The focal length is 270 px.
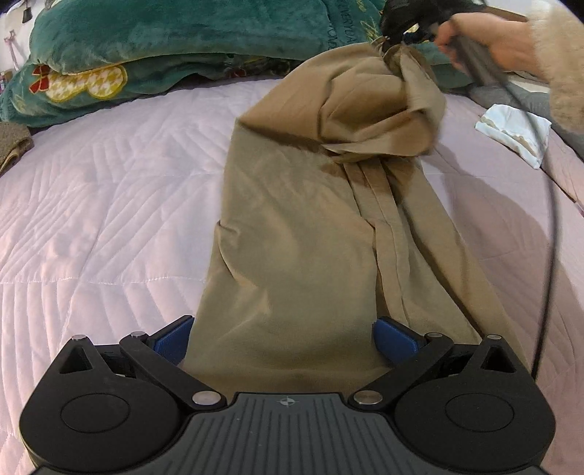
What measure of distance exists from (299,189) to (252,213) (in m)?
0.047

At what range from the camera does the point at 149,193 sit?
0.238 m

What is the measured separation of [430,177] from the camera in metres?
0.277

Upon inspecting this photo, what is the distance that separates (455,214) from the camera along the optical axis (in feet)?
0.745

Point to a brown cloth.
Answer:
(11,144)

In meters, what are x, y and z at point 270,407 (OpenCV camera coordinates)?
(-0.004, 0.036, 0.057)

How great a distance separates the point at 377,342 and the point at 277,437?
9.8 centimetres

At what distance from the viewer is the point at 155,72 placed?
420 mm

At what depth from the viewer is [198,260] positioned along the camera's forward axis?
18.5 cm

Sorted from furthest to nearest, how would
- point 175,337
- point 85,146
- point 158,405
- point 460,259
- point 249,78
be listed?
point 249,78
point 85,146
point 460,259
point 175,337
point 158,405

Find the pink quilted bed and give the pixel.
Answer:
(102,205)

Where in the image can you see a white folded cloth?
(515, 133)

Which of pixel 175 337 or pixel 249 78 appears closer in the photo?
pixel 175 337

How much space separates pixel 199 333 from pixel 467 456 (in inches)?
5.12

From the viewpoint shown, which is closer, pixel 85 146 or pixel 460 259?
pixel 460 259

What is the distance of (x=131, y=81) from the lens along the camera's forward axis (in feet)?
1.363

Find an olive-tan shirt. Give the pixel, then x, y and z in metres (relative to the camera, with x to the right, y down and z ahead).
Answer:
(299, 234), at (0.008, -0.014, 0.187)

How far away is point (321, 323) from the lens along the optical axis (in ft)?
0.463

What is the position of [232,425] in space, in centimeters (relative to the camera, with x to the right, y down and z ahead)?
(-1.2, 3.7, 5.1)

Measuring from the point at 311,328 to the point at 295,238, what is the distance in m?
0.068

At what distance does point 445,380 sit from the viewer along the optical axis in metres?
0.061

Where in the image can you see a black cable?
(554, 227)
